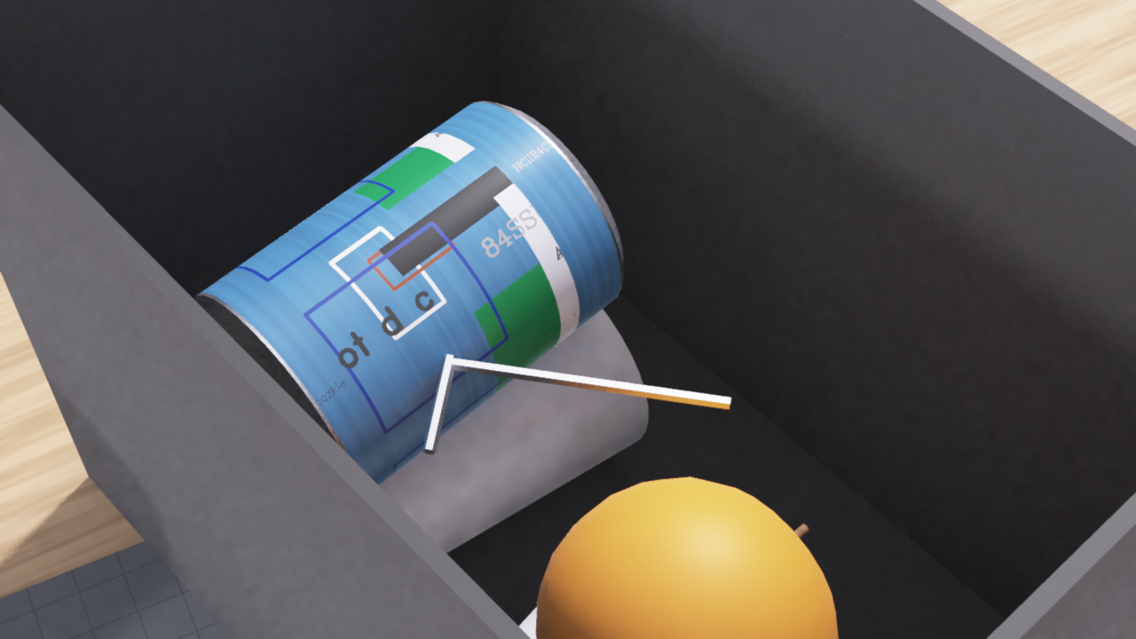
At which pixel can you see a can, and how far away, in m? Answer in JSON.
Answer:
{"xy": [426, 281], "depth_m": 0.454}

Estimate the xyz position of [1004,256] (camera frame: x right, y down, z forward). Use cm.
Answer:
(11.9, -1.7, 45.5)

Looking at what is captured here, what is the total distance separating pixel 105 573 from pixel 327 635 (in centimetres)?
16.7

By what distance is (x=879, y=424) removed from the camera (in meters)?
0.552

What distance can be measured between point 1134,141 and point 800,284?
0.160m

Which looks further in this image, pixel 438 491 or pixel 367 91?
pixel 367 91

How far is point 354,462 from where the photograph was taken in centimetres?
34.1

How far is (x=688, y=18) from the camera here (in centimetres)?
50.5

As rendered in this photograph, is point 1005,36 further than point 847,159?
Yes

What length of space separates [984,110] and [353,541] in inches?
7.73

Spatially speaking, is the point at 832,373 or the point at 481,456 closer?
the point at 481,456

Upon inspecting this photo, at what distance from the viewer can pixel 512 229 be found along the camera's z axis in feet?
1.527

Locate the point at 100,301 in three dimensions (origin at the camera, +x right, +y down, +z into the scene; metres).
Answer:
(-0.118, -0.005, 0.419)

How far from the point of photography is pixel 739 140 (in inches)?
20.52

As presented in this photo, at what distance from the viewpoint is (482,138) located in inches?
18.81

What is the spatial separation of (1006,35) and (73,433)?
0.432 meters

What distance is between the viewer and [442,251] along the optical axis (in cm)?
45.8

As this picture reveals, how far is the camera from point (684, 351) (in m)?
0.627
